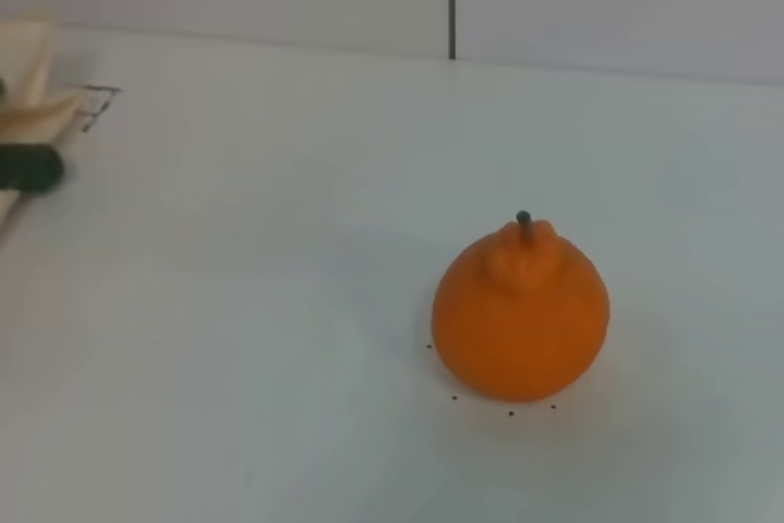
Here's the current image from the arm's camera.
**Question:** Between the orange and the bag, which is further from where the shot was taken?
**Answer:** the bag

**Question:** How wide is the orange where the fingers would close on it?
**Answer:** 7.7 cm

